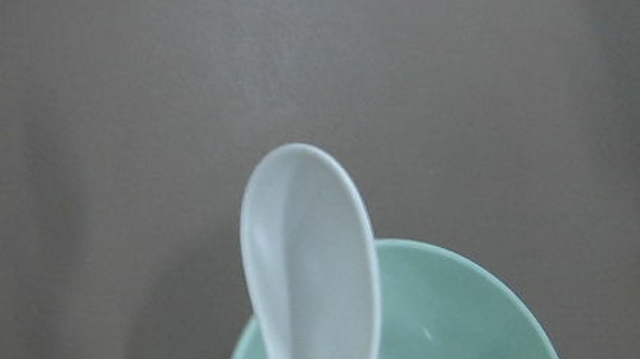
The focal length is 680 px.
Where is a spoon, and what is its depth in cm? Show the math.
Position in the image: (307, 240)
Edge pixels: (267, 354), (379, 340)
Apparent size = √((379 - 267)² + (354 - 340)²) = 113 px
Physical size ≈ 2.8 cm
Depth = focal length · physical size / apparent size = 680 · 2.8 / 113 = 16.8 cm
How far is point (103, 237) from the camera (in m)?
0.282
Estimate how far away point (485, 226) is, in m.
0.336
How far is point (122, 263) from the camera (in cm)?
28.1
